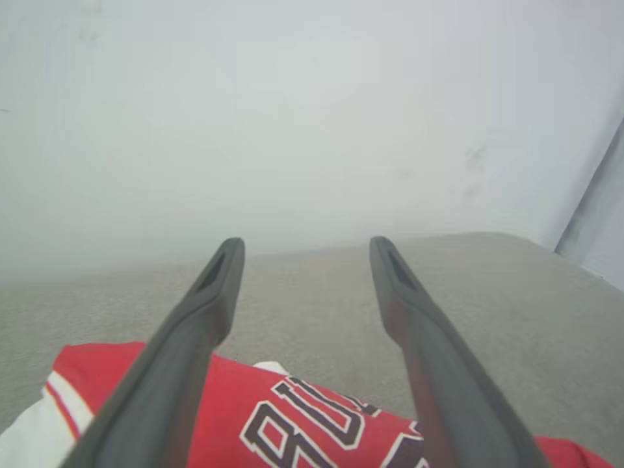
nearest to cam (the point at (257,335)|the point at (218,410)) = the point at (218,410)
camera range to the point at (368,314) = 335 millimeters
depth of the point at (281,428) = 176 millimeters
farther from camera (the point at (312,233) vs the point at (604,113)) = the point at (604,113)
